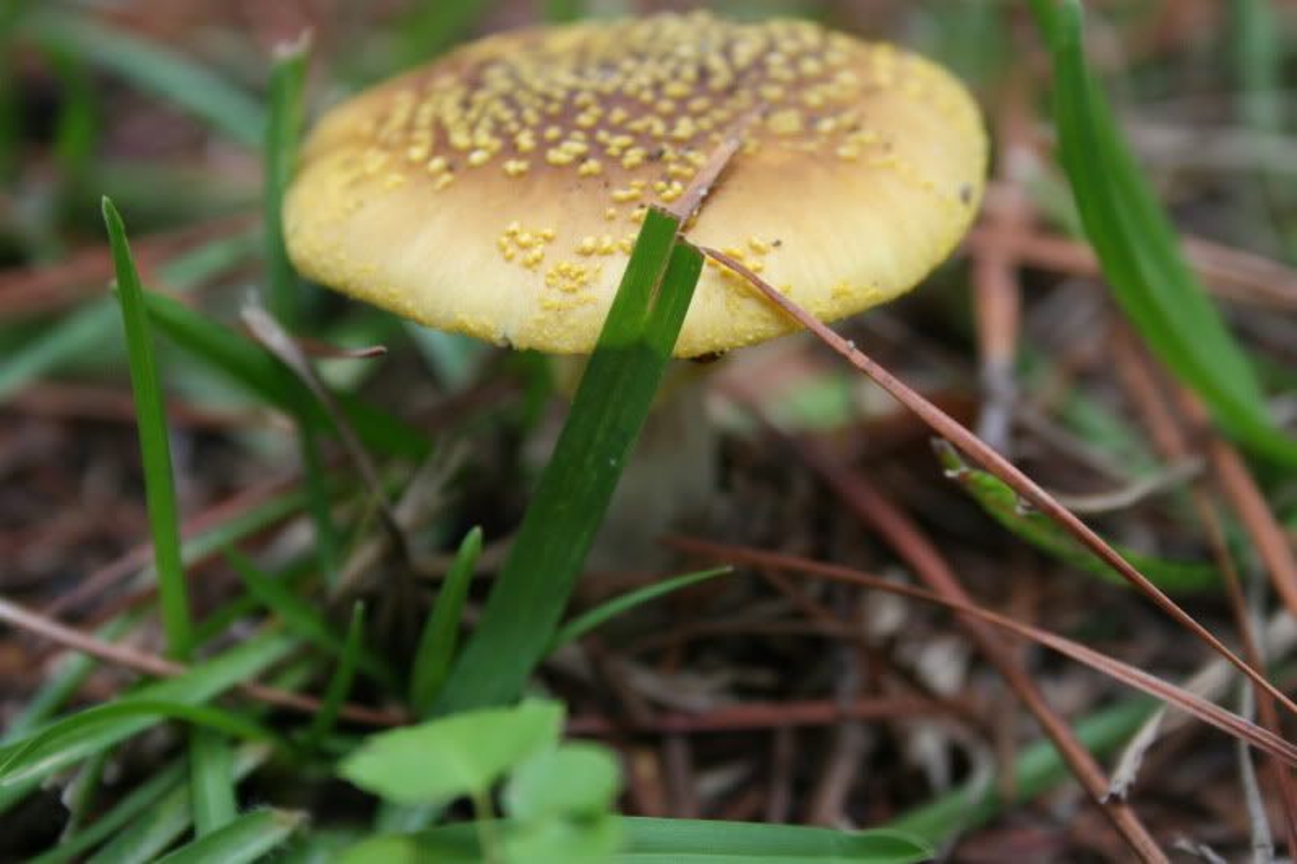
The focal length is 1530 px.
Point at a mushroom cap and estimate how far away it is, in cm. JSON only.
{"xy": [620, 140], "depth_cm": 15.4}
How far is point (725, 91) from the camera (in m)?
0.164
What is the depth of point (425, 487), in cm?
18.0
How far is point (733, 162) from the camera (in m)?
0.151
